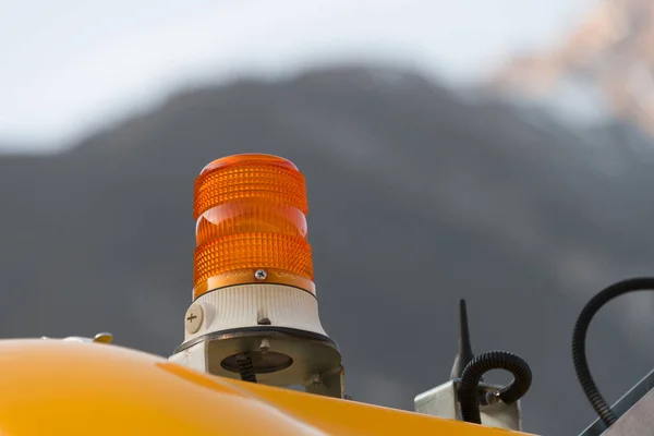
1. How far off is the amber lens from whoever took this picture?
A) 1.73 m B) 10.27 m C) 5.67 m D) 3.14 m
A) 1.73 m
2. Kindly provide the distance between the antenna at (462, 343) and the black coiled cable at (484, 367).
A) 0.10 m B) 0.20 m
B) 0.20 m
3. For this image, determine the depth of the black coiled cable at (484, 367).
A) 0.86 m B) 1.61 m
B) 1.61 m
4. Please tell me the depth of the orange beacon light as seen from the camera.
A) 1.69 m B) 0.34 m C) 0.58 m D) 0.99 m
A) 1.69 m
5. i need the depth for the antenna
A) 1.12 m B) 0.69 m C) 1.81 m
C) 1.81 m
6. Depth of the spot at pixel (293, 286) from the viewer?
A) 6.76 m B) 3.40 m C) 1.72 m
C) 1.72 m
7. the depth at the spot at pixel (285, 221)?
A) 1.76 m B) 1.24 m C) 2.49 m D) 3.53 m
A) 1.76 m
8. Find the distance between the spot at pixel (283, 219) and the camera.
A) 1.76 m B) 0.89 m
A) 1.76 m
